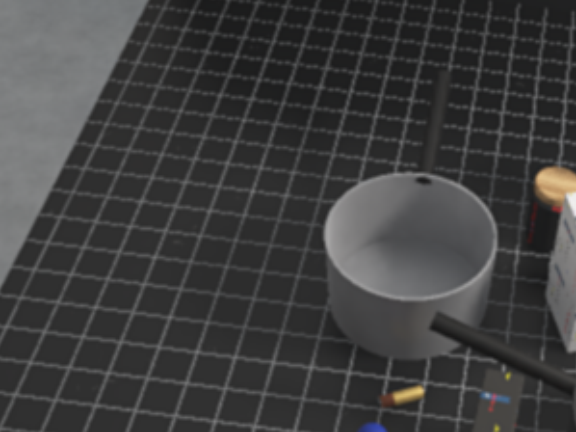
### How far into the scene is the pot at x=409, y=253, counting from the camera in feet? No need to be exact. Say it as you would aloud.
five feet

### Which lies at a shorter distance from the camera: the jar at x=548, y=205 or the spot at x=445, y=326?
the spot at x=445, y=326

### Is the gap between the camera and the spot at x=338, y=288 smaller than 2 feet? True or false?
false

